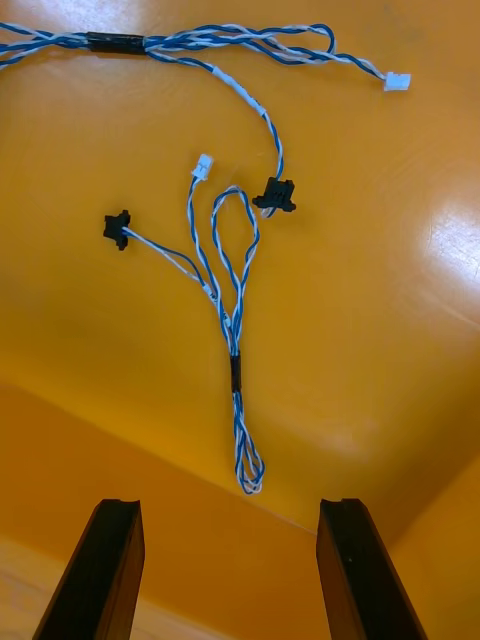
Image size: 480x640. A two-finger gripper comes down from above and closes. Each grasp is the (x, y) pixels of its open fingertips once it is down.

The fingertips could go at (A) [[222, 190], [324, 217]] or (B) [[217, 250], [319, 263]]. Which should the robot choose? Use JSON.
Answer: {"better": "A", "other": "misses"}

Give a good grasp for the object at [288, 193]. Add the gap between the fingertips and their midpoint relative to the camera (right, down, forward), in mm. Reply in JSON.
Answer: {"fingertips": [[221, 191], [328, 200]], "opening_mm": 41, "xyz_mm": [16, -47, 149]}

